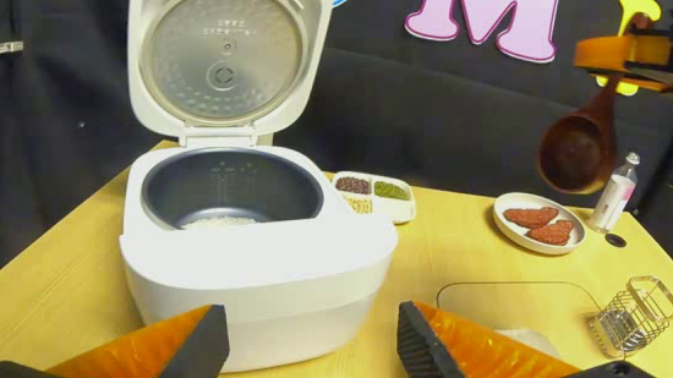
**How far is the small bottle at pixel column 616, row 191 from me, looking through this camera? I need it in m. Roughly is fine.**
0.65 meters

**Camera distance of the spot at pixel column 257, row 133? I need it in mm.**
519 millimeters

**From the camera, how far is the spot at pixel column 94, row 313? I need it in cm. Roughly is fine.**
37 centimeters

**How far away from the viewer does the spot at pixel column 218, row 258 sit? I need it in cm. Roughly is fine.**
27 centimeters

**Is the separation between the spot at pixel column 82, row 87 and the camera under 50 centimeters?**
No

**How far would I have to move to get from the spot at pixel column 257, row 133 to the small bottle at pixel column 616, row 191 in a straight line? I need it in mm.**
699 millimeters

